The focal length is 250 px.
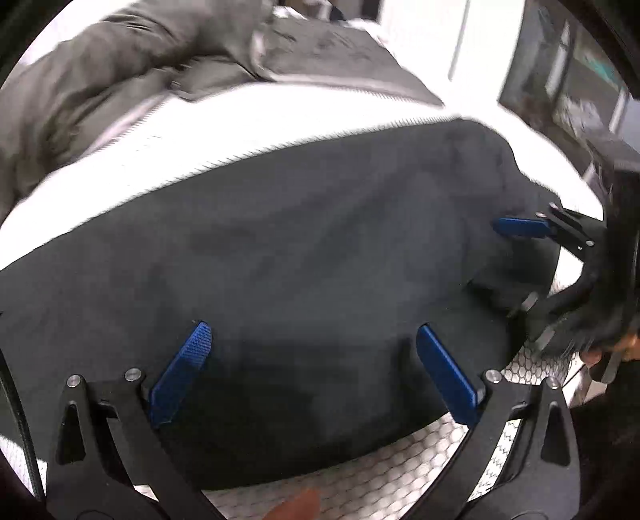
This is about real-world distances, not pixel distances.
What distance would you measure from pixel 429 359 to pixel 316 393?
64 mm

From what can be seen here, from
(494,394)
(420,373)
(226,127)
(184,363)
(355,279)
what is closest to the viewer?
(494,394)

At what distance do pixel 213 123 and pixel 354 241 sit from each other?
321 mm

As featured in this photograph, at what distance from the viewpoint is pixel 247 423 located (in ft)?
0.358

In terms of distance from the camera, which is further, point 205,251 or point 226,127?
point 226,127

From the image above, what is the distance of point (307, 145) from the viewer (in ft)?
0.933

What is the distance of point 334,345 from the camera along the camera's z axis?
0.140m

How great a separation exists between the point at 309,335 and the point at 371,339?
0.039m

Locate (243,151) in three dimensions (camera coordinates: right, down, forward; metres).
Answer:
(-0.089, -0.135, 0.286)

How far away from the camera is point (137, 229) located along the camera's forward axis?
0.193m

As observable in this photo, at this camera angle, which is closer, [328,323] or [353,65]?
[328,323]

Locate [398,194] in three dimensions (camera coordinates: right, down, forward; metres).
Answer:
(0.083, -0.060, 0.224)

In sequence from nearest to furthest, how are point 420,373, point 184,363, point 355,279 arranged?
1. point 184,363
2. point 420,373
3. point 355,279

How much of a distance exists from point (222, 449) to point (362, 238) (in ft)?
0.573

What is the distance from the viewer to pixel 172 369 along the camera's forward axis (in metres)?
0.074

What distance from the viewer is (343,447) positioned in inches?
4.03

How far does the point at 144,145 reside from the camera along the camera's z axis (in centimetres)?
29.6

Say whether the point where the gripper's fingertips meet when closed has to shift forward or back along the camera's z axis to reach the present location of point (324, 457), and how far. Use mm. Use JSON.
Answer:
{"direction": "back", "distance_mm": 32}

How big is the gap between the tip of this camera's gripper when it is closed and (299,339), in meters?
0.021

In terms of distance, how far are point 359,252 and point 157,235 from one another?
0.177m

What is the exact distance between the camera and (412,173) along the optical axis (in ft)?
0.801

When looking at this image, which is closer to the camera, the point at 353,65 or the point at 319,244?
the point at 319,244

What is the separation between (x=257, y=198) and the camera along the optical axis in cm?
22.2

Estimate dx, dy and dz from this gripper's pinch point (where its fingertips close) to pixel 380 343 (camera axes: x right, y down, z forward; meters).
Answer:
(0.041, 0.018, 0.009)

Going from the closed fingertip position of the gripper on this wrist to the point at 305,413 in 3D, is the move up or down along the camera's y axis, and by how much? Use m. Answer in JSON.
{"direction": "down", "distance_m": 0.051}

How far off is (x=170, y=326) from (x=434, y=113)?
0.619m

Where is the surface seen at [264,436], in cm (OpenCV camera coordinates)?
(-2.7, 9.7, 10.5)
